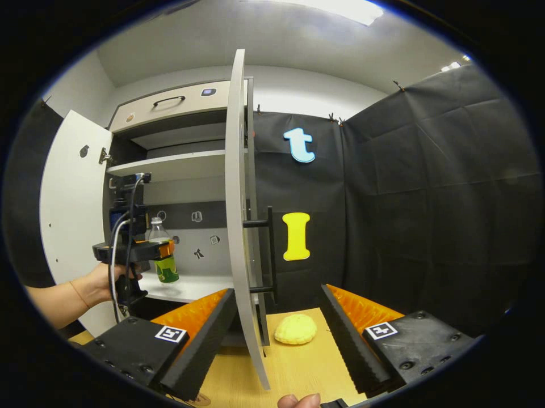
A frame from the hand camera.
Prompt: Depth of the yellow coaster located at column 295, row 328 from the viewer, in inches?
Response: approx. 18.8 inches

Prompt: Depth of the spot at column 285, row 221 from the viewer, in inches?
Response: approx. 41.5 inches

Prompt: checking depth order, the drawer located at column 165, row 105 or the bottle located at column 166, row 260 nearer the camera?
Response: the bottle

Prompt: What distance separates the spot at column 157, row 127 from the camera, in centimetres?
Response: approx. 48.0 centimetres

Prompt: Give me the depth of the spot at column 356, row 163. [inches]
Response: approx. 41.5 inches

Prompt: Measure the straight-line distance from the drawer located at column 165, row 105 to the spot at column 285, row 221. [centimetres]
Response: approx. 89.4 centimetres

